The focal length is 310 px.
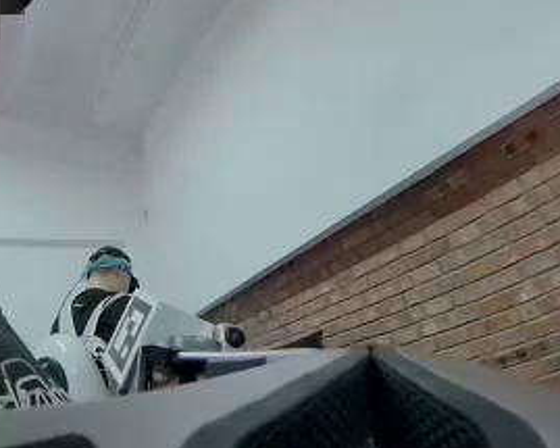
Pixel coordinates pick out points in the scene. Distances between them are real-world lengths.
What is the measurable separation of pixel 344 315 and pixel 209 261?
0.889 meters

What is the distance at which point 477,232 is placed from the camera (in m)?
0.864

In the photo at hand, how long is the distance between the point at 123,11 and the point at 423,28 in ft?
6.567

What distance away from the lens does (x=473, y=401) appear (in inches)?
2.42

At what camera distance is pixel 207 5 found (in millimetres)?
1913

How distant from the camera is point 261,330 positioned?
5.713ft

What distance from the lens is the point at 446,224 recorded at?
3.111 ft

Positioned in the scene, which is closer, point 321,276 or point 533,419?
point 533,419

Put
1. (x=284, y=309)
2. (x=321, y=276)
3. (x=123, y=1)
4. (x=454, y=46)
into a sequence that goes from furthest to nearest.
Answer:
(x=123, y=1)
(x=284, y=309)
(x=321, y=276)
(x=454, y=46)

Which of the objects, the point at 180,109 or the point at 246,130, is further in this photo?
the point at 180,109

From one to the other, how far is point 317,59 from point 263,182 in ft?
1.973

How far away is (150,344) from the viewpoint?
209 millimetres

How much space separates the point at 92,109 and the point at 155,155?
2.295 feet

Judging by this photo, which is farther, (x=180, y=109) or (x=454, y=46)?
(x=180, y=109)

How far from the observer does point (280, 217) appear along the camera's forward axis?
4.531ft

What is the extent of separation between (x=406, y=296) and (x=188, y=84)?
6.739 feet

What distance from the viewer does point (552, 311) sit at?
681 millimetres

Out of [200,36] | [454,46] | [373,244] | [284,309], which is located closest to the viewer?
[454,46]

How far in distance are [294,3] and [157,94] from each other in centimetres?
161.3

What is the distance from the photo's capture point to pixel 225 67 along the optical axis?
5.936 ft

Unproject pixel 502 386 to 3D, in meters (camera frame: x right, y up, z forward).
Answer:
(0.055, -0.045, 0.065)

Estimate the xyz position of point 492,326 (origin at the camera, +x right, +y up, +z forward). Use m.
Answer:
(0.647, -0.344, 0.826)

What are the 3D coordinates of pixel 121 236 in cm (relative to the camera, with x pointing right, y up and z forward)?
(-127.7, -11.2, 255.4)
